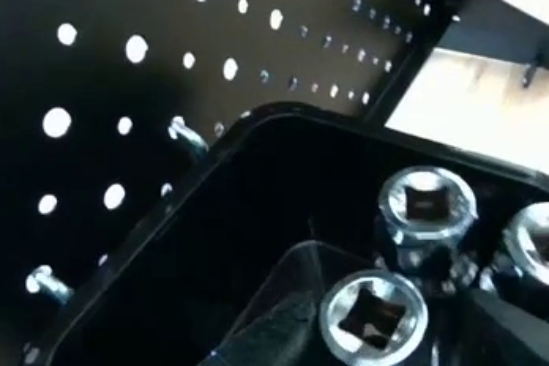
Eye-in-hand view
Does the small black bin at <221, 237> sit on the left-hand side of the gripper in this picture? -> yes
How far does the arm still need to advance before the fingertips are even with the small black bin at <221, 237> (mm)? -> 35
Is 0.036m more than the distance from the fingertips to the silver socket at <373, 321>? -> yes
